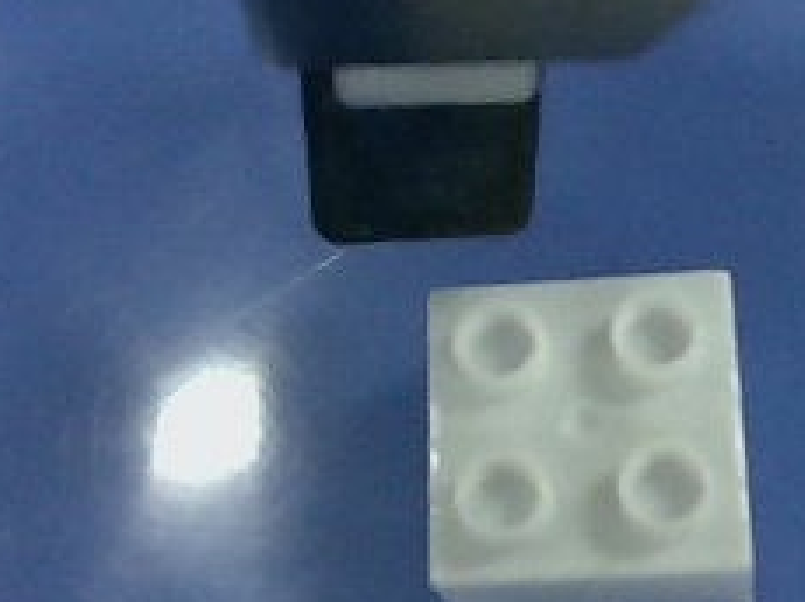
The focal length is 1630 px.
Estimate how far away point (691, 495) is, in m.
0.16
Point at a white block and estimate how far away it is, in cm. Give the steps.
Position in the image: (586, 442)
Edge pixels: (433, 453), (740, 439)
Size in the image = √((740 − 433)² + (453 − 439)²) = 307 px
Physical size ≈ 3.1 cm
Depth = focal length × physical size / size in the image = 1630 × 3.1 / 307 = 16.5 cm
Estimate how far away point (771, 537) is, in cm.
17.9
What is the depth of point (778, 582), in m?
0.18
